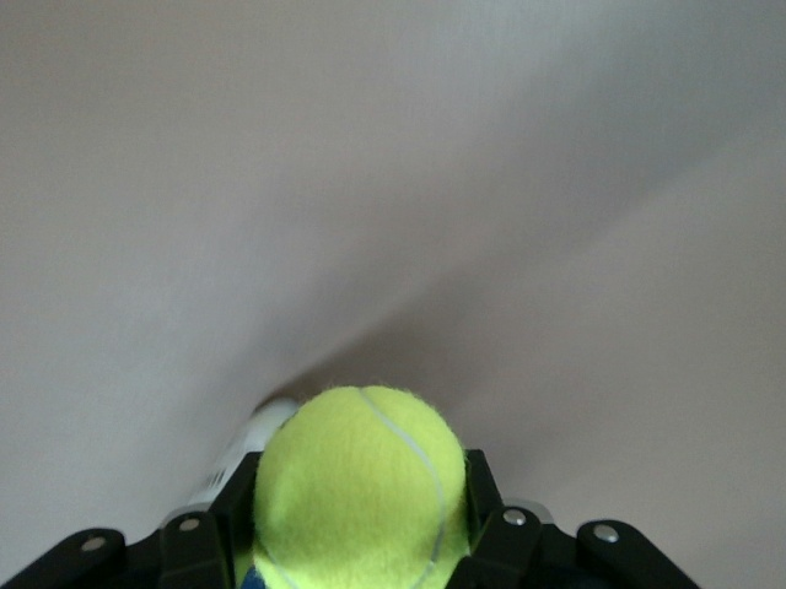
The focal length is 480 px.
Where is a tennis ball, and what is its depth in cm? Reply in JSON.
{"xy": [361, 506], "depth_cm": 11.9}
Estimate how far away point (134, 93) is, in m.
0.280
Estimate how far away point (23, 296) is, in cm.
32.7
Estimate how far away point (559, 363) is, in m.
0.324
